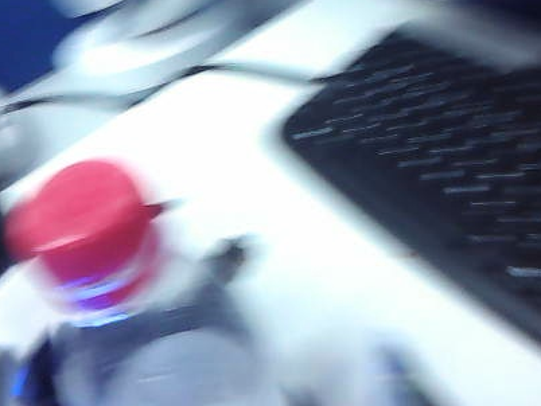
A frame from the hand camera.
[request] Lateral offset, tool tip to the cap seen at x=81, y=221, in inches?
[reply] That's 1.2 inches to the left.
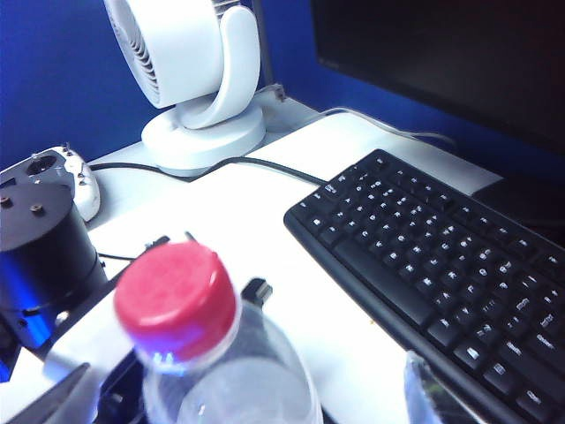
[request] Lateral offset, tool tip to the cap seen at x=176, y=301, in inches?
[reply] That's 0.8 inches to the left.
